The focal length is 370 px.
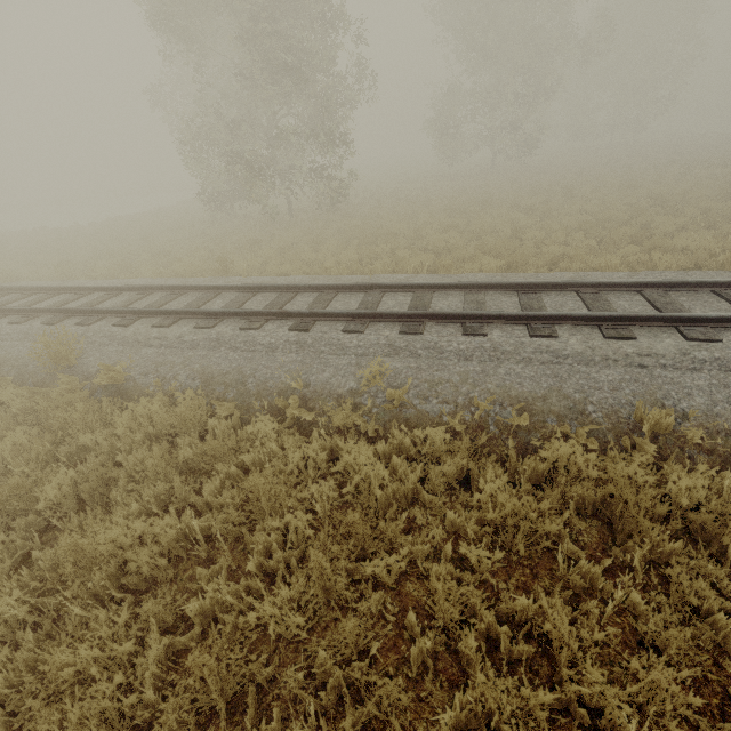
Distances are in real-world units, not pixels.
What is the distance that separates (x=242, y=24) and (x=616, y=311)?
17.5m

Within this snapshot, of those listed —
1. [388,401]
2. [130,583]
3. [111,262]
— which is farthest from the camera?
[111,262]

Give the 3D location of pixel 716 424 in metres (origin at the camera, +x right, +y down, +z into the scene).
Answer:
(4.18, 0.70, 4.35)

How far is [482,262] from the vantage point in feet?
33.3

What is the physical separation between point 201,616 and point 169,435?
10.5ft

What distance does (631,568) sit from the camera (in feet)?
11.4

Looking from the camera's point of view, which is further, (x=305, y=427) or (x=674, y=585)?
(x=305, y=427)

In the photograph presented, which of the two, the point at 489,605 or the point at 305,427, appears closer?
the point at 489,605

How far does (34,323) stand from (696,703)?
12443 mm

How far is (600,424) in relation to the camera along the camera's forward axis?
181 inches

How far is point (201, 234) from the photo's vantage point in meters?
18.2

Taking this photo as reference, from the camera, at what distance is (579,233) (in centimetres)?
1155

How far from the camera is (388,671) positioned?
9.81 feet

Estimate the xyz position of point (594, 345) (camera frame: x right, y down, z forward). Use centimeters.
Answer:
(351, -31, 560)

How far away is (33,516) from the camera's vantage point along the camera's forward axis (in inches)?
174

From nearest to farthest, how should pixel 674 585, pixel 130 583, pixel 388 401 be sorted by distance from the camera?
pixel 674 585, pixel 130 583, pixel 388 401

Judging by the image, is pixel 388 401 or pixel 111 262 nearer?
pixel 388 401

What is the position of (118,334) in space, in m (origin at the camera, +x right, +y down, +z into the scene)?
(-5.31, -0.68, 7.86)

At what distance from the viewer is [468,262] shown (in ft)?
34.2

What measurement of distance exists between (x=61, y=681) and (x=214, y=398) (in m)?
3.68

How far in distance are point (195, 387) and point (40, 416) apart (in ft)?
7.77
